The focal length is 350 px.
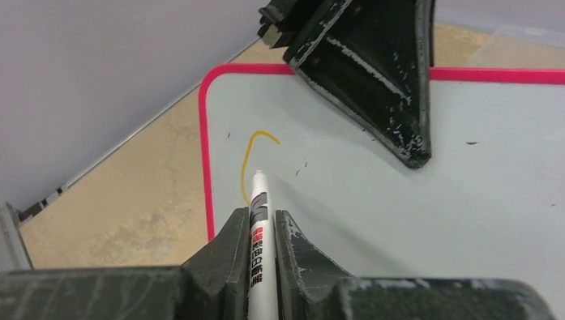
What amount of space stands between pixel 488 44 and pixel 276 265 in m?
0.555

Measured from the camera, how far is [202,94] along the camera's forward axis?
0.231 meters

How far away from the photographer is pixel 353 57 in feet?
0.542

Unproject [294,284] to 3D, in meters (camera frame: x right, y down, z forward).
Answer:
(0.002, 0.026, 0.073)

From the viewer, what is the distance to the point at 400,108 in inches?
6.79

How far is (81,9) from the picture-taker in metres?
0.519

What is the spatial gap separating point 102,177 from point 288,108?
1.515ft

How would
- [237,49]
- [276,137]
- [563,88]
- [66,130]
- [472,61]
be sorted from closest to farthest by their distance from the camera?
[563,88], [276,137], [472,61], [66,130], [237,49]

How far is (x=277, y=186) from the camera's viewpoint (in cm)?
22.4

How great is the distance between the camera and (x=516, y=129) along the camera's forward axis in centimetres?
16.2

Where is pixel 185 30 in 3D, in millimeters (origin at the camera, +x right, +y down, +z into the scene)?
(-183, -243, 649)

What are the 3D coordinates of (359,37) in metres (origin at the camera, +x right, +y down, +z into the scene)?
(0.036, -0.057, 0.166)

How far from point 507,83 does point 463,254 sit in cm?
8.8

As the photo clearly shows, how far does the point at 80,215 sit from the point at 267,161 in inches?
16.68

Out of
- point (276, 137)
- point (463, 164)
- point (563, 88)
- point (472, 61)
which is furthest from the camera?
point (472, 61)

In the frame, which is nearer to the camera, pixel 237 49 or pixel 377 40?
pixel 377 40

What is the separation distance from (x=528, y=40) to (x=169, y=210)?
56.1 cm

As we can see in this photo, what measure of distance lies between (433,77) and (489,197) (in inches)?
2.53

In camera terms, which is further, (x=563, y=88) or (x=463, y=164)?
(x=463, y=164)

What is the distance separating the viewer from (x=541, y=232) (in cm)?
16.8

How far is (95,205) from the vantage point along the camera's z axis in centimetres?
52.2

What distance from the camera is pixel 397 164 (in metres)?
0.189

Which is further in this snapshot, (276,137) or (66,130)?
(66,130)
